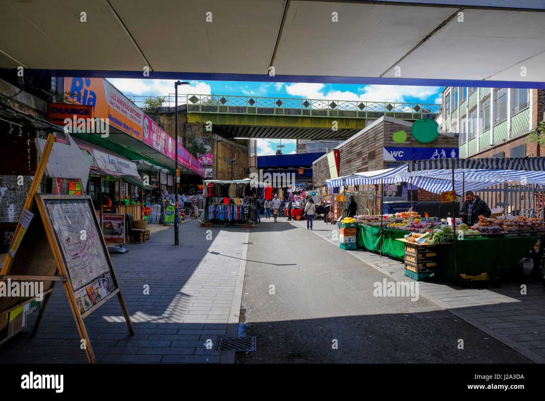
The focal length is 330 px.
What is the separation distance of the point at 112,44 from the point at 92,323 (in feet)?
13.4

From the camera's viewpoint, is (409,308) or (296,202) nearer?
(409,308)

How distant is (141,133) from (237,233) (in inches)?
257

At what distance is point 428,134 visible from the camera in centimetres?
1719

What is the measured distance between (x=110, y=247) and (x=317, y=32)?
903 cm

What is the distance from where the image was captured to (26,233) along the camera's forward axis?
3445mm

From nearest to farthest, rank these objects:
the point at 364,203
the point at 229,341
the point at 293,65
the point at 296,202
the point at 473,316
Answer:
the point at 229,341, the point at 473,316, the point at 293,65, the point at 364,203, the point at 296,202

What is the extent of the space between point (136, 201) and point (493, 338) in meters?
16.8

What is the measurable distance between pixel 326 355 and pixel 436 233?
15.1 ft

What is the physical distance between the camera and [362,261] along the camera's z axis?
365 inches

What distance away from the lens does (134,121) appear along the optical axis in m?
14.6

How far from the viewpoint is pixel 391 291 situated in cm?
632

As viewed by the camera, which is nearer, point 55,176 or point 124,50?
point 55,176

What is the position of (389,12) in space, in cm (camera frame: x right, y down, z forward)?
(151, -243, 425)

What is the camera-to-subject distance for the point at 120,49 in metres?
5.14

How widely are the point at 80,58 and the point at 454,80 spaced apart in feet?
22.3

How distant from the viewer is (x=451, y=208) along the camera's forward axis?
17734 millimetres

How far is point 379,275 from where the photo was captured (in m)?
7.67

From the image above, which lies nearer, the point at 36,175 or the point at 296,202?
the point at 36,175

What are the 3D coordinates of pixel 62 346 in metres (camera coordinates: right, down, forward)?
(-2.47, 1.72, 3.87)

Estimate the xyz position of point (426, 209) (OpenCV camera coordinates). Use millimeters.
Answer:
(7804, 435, 16672)

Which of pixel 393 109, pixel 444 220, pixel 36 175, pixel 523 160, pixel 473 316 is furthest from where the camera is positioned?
pixel 393 109

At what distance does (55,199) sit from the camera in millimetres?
3381
